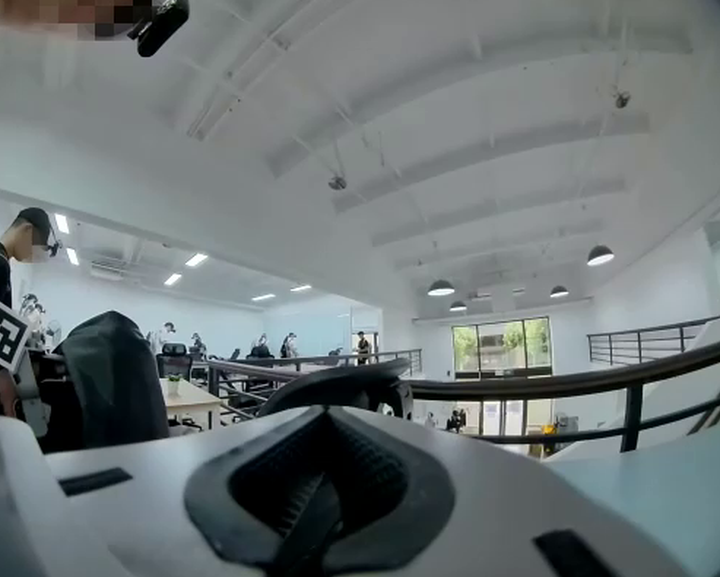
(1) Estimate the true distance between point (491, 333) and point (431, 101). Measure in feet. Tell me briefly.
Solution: The straight-line distance between point (491, 333) and point (431, 101) is 22.1 feet.
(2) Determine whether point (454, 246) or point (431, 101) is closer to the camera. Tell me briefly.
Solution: Between point (454, 246) and point (431, 101), the one that comes first in depth is point (431, 101).
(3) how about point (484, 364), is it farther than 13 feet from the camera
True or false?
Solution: true
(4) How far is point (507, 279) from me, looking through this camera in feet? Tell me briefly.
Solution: From where the picture was taken, point (507, 279) is about 19.4 feet away.
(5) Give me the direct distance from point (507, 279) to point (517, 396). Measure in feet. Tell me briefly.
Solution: From point (507, 279) to point (517, 396) it is 21.0 feet.
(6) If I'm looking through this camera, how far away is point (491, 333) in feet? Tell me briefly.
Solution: From the viewpoint of this photo, point (491, 333) is 21.8 feet away.
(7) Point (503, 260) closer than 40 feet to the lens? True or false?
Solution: true
